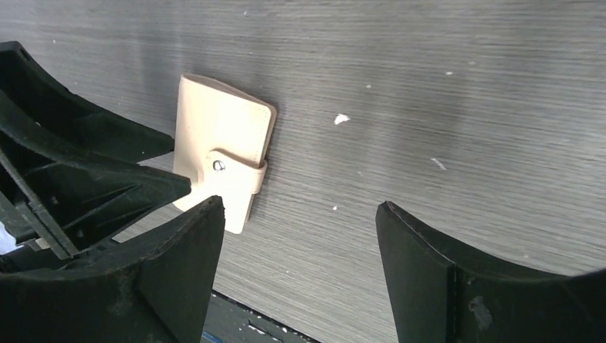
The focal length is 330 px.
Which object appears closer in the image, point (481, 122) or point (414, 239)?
point (414, 239)

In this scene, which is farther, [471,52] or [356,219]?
[356,219]

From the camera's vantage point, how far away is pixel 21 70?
20.6 cm

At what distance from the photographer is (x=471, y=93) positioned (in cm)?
17.5

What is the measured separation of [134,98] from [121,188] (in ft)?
0.414

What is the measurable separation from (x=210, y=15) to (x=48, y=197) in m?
0.156

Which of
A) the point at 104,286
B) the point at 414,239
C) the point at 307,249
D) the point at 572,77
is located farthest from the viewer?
the point at 307,249

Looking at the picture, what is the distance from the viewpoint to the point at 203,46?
24.9 centimetres

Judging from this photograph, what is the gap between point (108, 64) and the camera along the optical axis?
0.306m

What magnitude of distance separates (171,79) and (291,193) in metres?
0.138

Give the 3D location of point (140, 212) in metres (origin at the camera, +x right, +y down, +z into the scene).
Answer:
(-0.111, 0.028, 0.227)

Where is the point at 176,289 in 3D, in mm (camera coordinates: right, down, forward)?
(-37, 35, 98)

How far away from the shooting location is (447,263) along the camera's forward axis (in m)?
0.079

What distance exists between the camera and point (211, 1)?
0.768 ft

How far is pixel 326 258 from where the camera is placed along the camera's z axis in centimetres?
25.3

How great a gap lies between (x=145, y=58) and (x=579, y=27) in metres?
0.293

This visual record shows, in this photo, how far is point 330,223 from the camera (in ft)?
0.791

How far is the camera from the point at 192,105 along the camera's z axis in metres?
0.251

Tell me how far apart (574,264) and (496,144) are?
77mm

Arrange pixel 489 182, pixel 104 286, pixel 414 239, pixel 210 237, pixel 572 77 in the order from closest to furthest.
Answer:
pixel 104 286
pixel 414 239
pixel 210 237
pixel 572 77
pixel 489 182

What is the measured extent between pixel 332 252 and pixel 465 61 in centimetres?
15.4

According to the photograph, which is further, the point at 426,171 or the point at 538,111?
the point at 426,171

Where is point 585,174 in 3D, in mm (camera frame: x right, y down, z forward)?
(140, 1, 161)
